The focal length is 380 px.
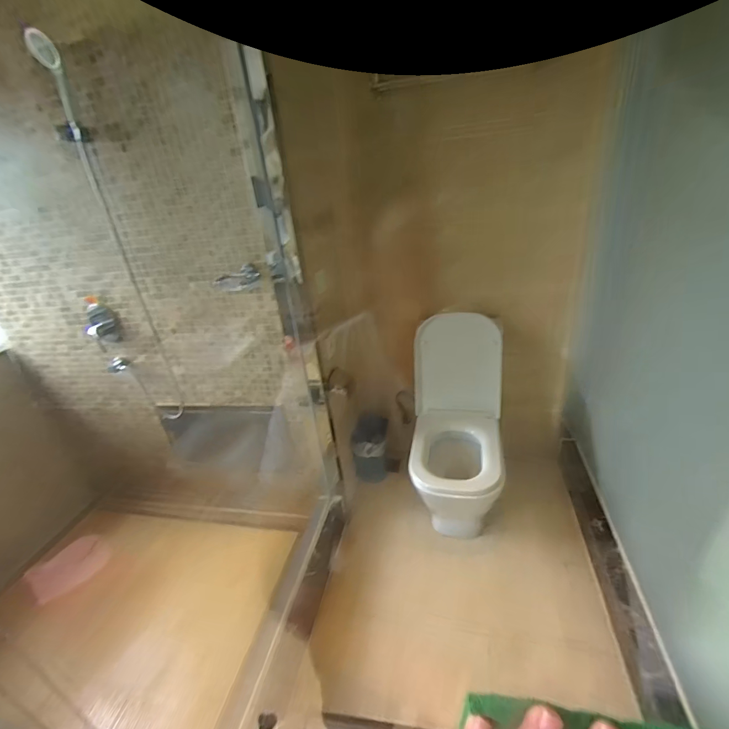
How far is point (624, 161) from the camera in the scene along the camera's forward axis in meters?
1.300

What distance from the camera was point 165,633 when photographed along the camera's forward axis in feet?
4.701

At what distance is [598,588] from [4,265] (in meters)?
2.386

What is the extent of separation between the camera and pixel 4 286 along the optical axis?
145.5 centimetres

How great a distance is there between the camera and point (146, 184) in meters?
1.230

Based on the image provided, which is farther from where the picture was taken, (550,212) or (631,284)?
(550,212)

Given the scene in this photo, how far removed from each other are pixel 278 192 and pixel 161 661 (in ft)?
5.507

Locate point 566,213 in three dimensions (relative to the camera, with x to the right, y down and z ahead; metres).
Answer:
(0.793, -0.591, 1.500)

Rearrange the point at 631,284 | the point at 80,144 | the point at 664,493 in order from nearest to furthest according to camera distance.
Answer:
the point at 664,493
the point at 80,144
the point at 631,284

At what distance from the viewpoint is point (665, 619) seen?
3.326ft

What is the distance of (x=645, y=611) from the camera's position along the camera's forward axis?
1097 millimetres

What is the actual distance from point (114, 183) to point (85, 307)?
0.499 m

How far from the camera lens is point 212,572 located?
1.560m

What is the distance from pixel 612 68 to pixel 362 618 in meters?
1.935

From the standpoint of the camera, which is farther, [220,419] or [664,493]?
[220,419]

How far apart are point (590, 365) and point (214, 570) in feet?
5.675

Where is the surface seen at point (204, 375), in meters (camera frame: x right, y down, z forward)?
(-0.632, 0.042, 1.509)

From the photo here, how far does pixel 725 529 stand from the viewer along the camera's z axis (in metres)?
0.788

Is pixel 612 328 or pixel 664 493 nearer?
pixel 664 493

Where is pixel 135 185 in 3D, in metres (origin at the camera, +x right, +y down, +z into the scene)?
(-0.746, -0.584, 1.248)

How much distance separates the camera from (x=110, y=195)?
1.218 m

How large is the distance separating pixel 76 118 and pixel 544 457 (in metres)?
2.101

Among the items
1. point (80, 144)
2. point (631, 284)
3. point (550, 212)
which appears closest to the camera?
point (80, 144)
